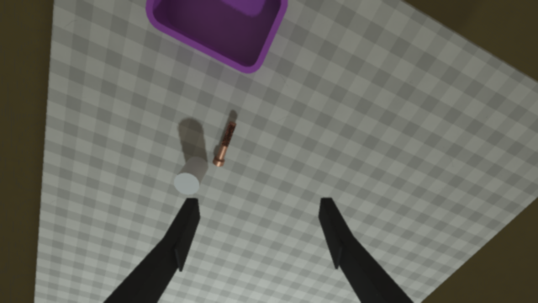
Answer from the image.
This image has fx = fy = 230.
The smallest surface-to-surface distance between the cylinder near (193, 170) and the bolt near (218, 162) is 9 mm.
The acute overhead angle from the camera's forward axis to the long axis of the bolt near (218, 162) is 23 deg.
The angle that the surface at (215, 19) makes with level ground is 0 deg.
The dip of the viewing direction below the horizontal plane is 66 deg.
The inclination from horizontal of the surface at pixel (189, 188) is 0 deg.
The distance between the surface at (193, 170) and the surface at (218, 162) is 28 mm.
